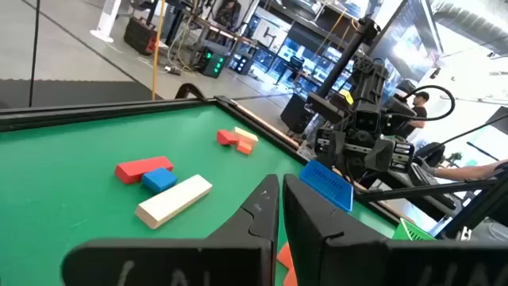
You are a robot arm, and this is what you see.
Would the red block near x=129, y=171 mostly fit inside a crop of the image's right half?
no

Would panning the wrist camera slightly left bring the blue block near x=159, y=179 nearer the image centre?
yes

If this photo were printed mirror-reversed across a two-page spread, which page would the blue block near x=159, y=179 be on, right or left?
right

